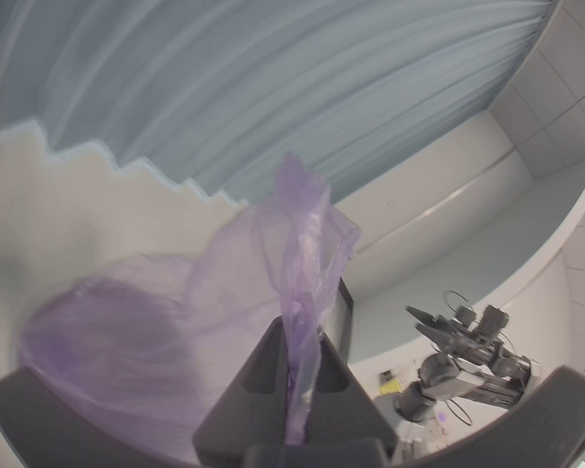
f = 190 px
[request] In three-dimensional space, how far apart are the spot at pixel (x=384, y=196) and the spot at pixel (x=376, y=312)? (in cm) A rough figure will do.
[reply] approx. 120 centimetres
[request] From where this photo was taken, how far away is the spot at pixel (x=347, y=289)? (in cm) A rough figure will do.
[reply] approx. 214 centimetres
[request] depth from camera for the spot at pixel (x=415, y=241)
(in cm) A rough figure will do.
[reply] approx. 190 centimetres
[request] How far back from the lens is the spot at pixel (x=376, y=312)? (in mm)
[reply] approx. 1588 millimetres
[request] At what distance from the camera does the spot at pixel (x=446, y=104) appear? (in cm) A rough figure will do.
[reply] approx. 97 centimetres
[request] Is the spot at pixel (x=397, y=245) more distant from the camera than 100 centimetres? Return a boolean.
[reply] true
